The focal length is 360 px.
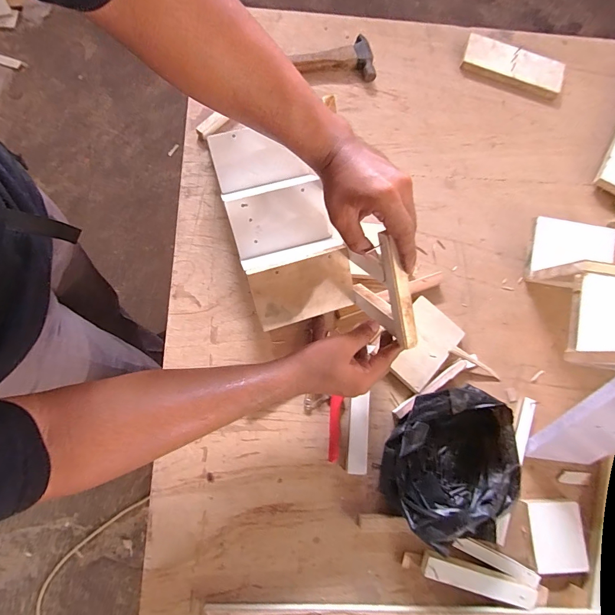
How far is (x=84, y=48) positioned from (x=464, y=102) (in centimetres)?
153.0

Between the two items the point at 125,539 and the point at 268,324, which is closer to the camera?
the point at 268,324

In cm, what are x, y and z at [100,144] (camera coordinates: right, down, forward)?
(-79.3, -62.3, 139.5)

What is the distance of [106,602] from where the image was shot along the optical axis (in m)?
1.026

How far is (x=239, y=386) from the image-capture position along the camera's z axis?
0.386 meters

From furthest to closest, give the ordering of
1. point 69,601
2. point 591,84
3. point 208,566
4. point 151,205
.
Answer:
point 151,205, point 69,601, point 591,84, point 208,566

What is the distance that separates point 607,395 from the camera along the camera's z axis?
0.421 meters

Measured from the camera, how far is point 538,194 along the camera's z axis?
2.154ft

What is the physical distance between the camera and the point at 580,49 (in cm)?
74.9

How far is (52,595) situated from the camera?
3.332ft

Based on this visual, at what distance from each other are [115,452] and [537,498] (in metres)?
0.568

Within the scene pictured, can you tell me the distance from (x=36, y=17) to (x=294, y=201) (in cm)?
167.9

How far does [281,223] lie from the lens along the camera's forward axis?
0.545 metres

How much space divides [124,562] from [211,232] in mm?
1052

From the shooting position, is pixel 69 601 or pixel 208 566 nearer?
pixel 208 566

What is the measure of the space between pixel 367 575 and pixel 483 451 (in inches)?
9.30

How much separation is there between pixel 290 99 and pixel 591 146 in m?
0.659

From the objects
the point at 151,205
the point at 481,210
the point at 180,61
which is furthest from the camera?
the point at 151,205

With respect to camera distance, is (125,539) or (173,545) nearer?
(173,545)

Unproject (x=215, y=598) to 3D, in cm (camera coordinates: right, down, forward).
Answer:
(-11.8, 37.2, 46.6)

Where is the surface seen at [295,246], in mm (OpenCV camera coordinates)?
(-18, -94, 560)

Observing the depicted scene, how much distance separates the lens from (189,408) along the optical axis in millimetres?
357

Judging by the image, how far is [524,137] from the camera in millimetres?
691
